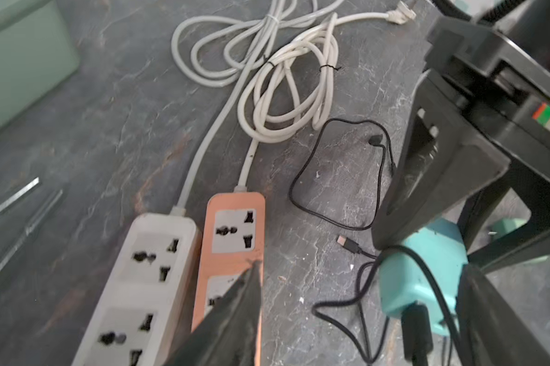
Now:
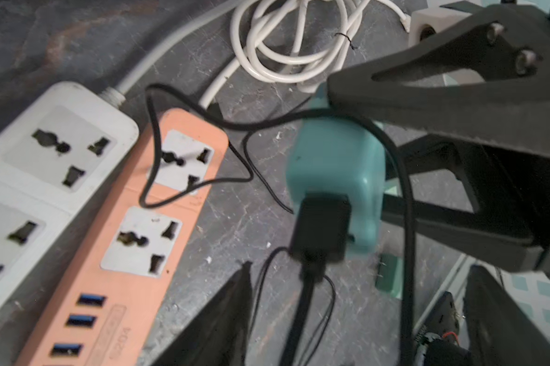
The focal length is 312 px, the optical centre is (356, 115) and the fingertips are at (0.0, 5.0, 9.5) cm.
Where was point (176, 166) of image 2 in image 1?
[231, 235]
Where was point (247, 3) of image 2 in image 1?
[244, 97]
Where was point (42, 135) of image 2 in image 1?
[137, 255]
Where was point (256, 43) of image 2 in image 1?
[262, 119]
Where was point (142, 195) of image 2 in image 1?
[214, 266]
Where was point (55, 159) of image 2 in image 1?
[149, 267]
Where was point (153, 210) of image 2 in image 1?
[226, 274]
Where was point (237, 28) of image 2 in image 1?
[244, 118]
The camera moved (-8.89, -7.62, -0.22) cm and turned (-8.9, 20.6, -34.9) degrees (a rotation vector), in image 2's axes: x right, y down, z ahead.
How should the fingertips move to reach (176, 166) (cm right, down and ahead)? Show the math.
Same point in image 1: (231, 235)
Lens distortion: small
With the camera's turn undone = (231, 235) rotated by (8.9, -20.6, 34.9) degrees = (35, 57)
Disparity in x = 35 − 176 = -141 px
Pixels from centre = 35 − 356 = -321 px
Depth = (focal length × move right − pixels from centre × move ahead) ÷ disparity = (312 × (-8.89) − (-321) × (-0.22)) ÷ (-141) = (-2773.68 − 70.62) ÷ (-141) = -2844.3 ÷ (-141) = 20.2 cm
Right of the camera ≈ -11.8 cm
Down from the camera ≈ 3.1 cm
Offset = (right, down, depth) − fingertips = (-11.8, 3.1, 20.2) − (0.0, 5.0, 9.5) = (-11.8, -1.9, 10.7) cm
Between the fingers? no
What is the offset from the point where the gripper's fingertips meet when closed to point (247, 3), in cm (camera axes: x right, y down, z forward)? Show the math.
Same point in image 1: (244, 97)
Lens distortion: small
With the camera's turn undone = (244, 97) rotated by (8.9, -20.6, 34.9) degrees = (149, -76)
Disparity in x = 149 − 247 = -98 px
Pixels from centre = 149 − 356 = -207 px
Depth = (focal length × move right − pixels from centre × move ahead) ÷ disparity = (312 × (-8.89) − (-207) × (-0.22)) ÷ (-98) = (-2773.68 − 45.54) ÷ (-98) = -2819.22 ÷ (-98) = 28.8 cm
Right of the camera ≈ -10.1 cm
Down from the camera ≈ -9.7 cm
Offset = (right, down, depth) − fingertips = (-10.1, -9.7, 28.8) − (0.0, 5.0, 9.5) = (-10.1, -14.7, 19.3) cm
Between the fingers? no
